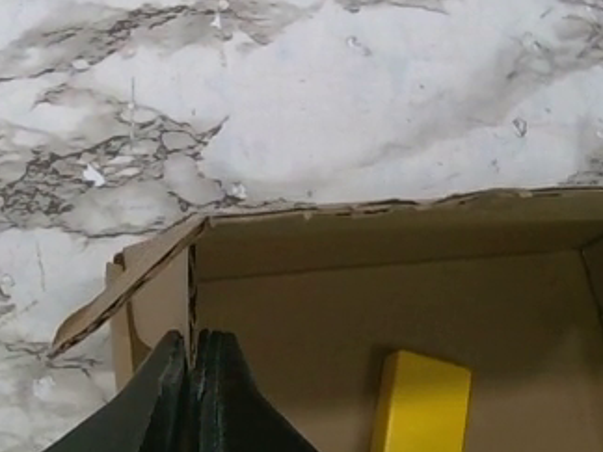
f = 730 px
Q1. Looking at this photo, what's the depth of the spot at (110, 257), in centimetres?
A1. ~25.9 centimetres

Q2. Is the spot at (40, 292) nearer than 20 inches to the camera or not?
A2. Yes

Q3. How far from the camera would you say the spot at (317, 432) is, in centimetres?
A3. ~25.9 centimetres

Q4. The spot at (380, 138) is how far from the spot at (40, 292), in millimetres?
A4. ~150 millimetres

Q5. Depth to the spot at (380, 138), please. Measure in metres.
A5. ~0.308 metres

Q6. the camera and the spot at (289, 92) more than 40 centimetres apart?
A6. No

